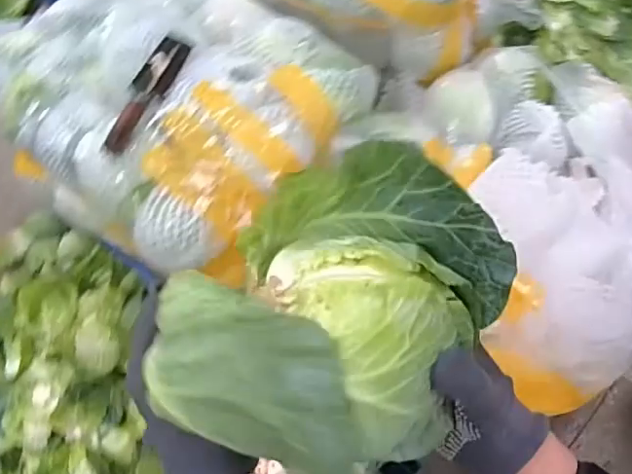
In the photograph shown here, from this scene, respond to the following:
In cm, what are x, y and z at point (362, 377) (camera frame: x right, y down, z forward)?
(2.2, 6.6, 27.7)

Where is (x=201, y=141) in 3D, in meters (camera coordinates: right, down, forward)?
(-0.166, -0.140, 0.854)

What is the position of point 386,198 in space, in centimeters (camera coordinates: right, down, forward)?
(4.1, -2.3, 35.0)

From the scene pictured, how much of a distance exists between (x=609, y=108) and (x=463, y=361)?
36.06 inches

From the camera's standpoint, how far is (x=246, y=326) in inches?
10.91

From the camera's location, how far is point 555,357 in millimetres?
808

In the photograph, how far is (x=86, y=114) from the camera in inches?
36.09

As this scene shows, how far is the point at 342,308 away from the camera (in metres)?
0.287

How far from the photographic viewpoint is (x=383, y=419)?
27.9cm

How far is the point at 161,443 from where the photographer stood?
306mm

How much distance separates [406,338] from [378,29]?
0.876 meters

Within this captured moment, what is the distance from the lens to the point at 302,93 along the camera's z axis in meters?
0.911

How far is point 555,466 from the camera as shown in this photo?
0.328 meters

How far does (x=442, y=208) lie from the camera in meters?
0.334
